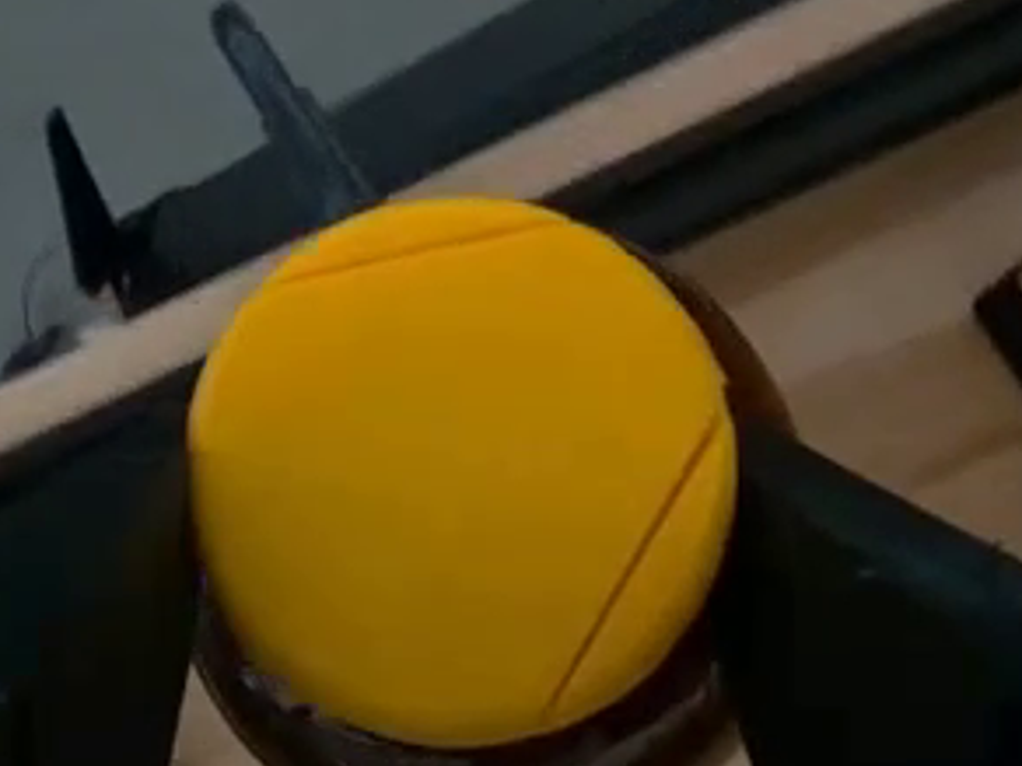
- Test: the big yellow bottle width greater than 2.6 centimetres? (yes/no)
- Yes.
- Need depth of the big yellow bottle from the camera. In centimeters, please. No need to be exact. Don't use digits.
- Nine centimetres.
